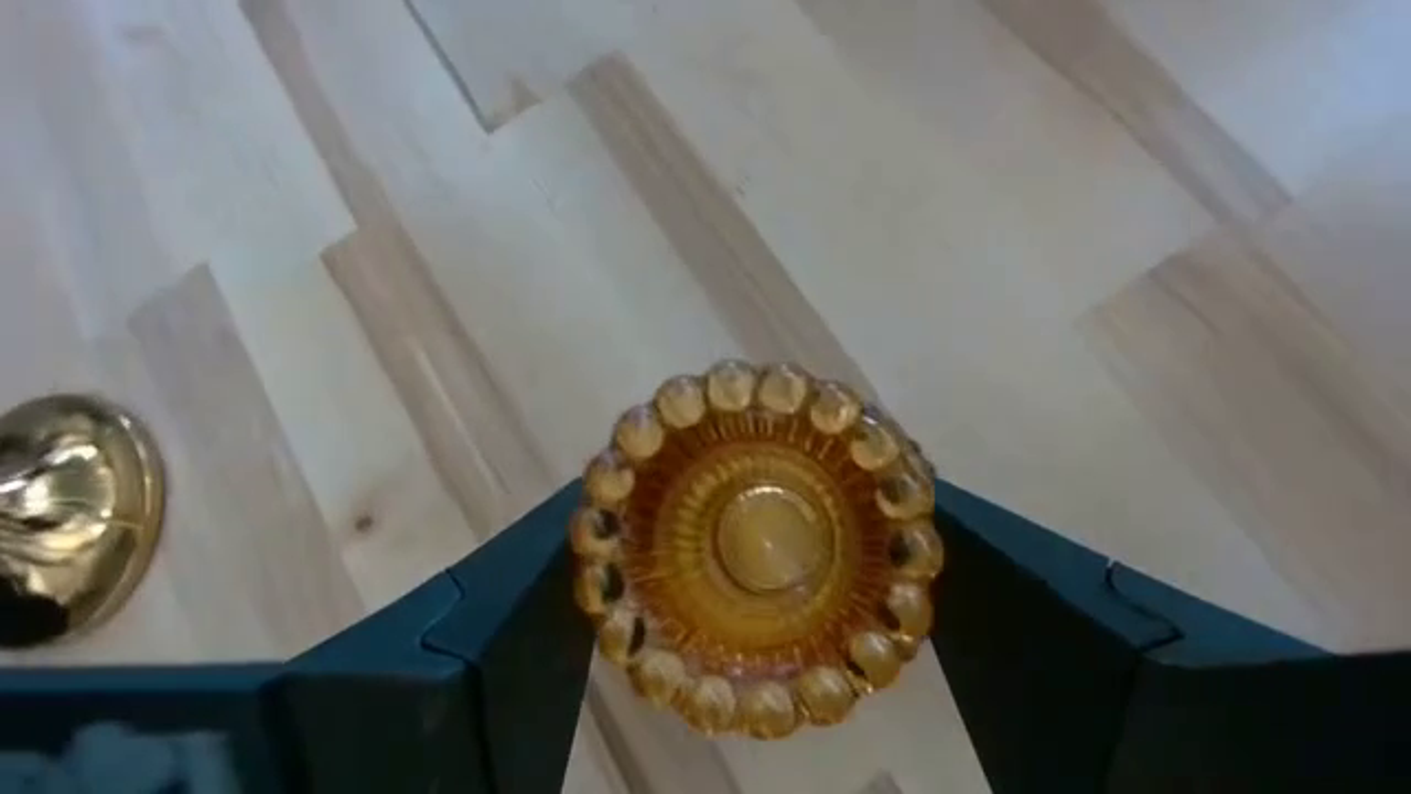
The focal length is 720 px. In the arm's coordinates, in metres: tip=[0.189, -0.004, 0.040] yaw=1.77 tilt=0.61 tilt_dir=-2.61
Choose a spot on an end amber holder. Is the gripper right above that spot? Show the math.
End amber holder: at (757, 541)
Going straight down, the gripper lands at: (770, 514)
Offset right in the picture ≈ 0.000 m
Offset up in the picture ≈ -0.004 m
Picture right, in the arm's axes = (cos(yaw), sin(yaw)) = (cos(1.77), sin(1.77)) = (-0.198, 0.980)
Picture up, in the arm's axes = (-sin(yaw), cos(yaw)) = (-0.980, -0.198)
Move = offset right · picture right + offset up · picture up = 0.000 · (-0.198, 0.980) + (-0.004) · (-0.980, -0.198) = (0.004, 0.001) m
New position = tip + move = (0.189, -0.004) + (0.004, 0.001) = (0.193, -0.003) m
Distance to move = √(0.004² + 0.001²) = 0.004 m
Lined up (within 0.02 m)? 0.004 < 0.02, so yes
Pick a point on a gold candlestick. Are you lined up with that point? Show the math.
Gold candlestick: at (80, 464)
Going straight down, the gripper lands at: (770, 514)
Offset right in the picture ≈ -0.184 m
Offset up in the picture ≈ 0.015 m
Picture right, in the arm's axes = (cos(yaw), sin(yaw)) = (cos(1.77), sin(1.77)) = (-0.198, 0.980)
Picture up, in the arm's axes = (-sin(yaw), cos(yaw)) = (-0.980, -0.198)
Move = offset right · picture right + offset up · picture up = -0.184 · (-0.198, 0.980) + 0.015 · (-0.980, -0.198) = (0.022, -0.183) m
New position = tip + move = (0.189, -0.004) + (0.022, -0.183) = (0.211, -0.187) m
Distance to move = √(0.022² + (-0.183)²) = 0.184 m
Lined up (within 0.02 m)? 0.184 ≥ 0.02, so no
